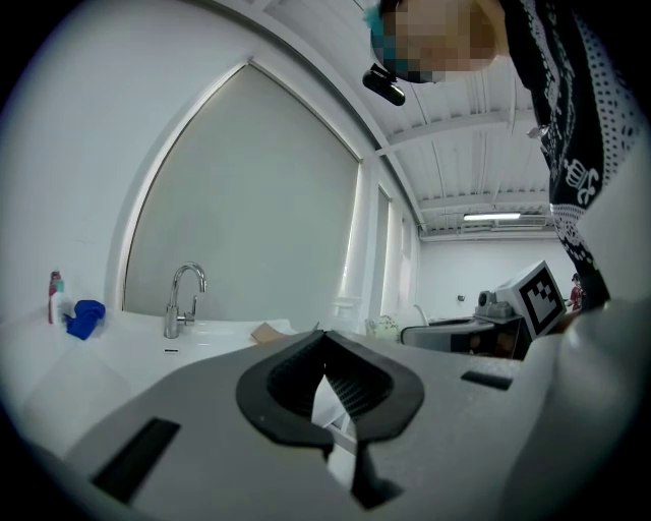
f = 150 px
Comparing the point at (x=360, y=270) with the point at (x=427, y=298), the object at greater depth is the point at (x=427, y=298).
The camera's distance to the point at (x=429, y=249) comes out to twelve feet.
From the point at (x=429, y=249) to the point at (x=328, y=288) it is twelve feet.
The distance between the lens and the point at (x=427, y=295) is eleven feet.
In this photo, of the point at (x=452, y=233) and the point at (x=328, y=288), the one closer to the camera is the point at (x=328, y=288).
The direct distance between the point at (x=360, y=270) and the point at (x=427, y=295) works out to ten feet.
